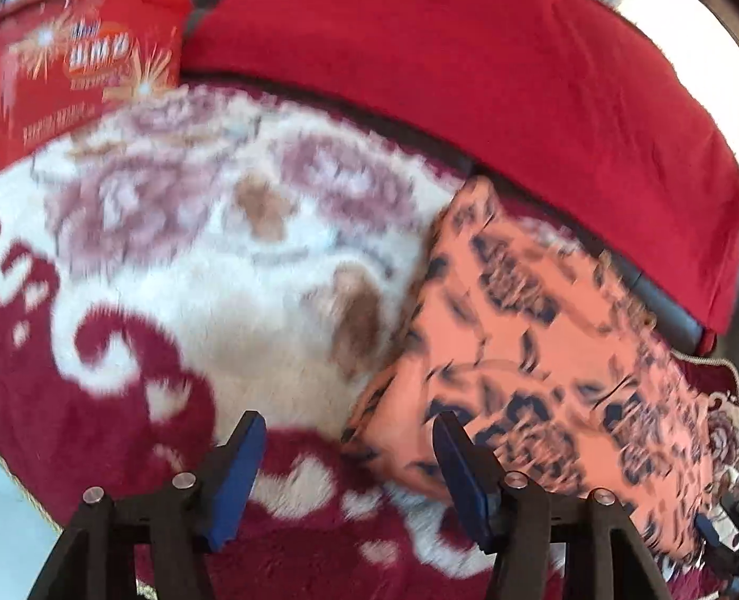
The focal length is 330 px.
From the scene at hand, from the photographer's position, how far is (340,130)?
32.6 cm

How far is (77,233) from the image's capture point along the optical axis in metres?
0.138

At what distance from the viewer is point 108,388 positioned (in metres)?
0.106

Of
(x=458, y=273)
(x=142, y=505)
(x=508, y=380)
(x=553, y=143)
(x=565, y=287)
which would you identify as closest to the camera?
(x=142, y=505)

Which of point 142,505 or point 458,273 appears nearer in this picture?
point 142,505

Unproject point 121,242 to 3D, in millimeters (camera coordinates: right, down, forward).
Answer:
(-141, -38, 145)

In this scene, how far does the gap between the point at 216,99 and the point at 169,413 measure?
0.376 m

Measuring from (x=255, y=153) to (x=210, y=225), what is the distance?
9.8 centimetres

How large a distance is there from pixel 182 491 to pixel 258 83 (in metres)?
0.527

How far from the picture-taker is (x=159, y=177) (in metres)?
0.186

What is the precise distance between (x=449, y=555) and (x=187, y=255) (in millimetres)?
209

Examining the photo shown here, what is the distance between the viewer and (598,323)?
0.700 feet

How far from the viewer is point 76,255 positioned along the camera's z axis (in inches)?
5.12

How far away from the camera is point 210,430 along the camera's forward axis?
0.391 feet

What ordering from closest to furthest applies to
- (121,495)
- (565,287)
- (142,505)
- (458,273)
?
(142,505)
(121,495)
(458,273)
(565,287)

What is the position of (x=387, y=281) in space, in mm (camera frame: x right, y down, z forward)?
(12, -12, 219)

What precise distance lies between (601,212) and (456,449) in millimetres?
513

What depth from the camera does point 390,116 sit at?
411 millimetres

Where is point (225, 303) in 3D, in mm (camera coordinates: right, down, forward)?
(-73, 1, 155)

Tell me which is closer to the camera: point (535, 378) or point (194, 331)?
point (194, 331)

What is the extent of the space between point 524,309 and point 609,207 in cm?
38.8

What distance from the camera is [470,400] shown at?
155 mm

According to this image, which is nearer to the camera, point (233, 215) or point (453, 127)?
point (233, 215)
